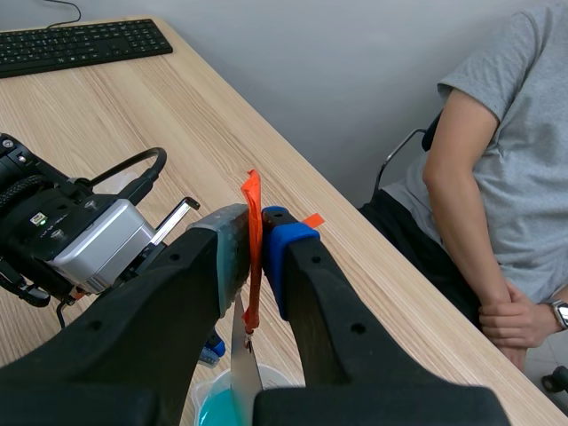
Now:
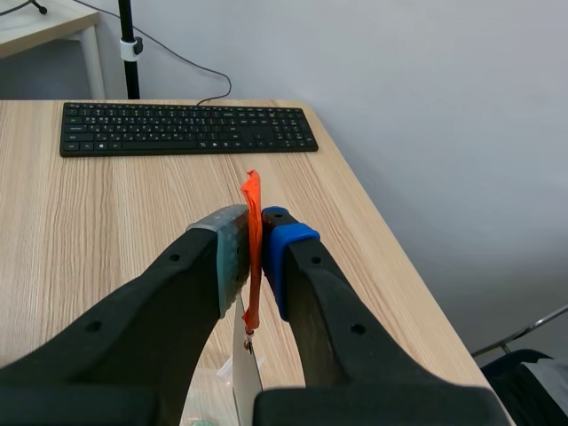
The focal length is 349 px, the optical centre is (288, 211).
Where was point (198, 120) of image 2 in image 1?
[50, 40]
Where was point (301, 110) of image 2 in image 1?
[151, 20]
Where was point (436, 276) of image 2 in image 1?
[317, 152]
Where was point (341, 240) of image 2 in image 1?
[202, 113]
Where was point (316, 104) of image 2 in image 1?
[165, 15]
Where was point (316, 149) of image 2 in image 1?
[171, 50]
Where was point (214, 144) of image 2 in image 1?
[72, 58]
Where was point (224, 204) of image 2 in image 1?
[94, 103]
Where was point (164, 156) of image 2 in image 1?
[26, 76]
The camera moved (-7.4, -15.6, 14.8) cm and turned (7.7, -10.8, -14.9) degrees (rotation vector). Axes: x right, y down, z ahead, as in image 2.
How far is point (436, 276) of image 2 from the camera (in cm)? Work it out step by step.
Match in image 1: (317, 152)
Lens distortion: small
Without the rotation = (317, 152) rotated by (-7.7, 10.8, 14.9) degrees = (392, 216)
Shift in y = 216 - 276 = -60 px
Pixels from centre = 216 - 211 = 5 px
Depth = (focal length * move down - pixels from centre * move ahead) / shift = (349 * (-15.6) - 5 * 14.8) / (-60) = (-5444.4 - 74) / (-60) = -5518.4 / (-60) = 92.0 cm
